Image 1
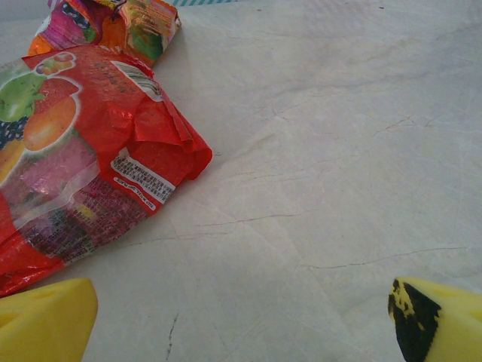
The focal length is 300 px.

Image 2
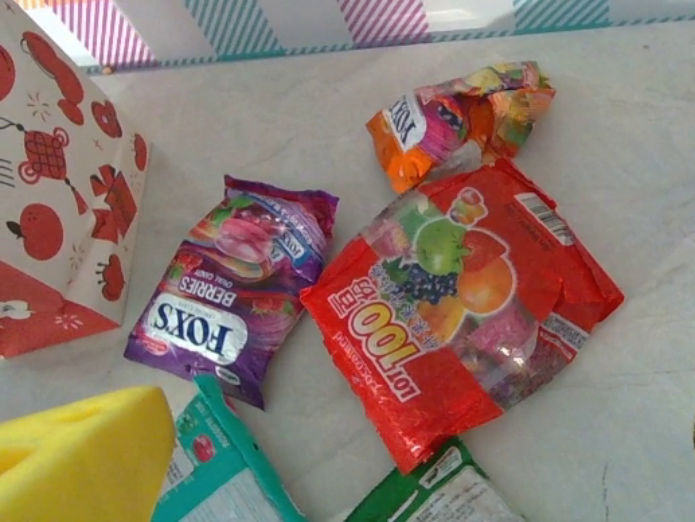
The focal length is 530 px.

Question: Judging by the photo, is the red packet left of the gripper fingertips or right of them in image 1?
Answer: left

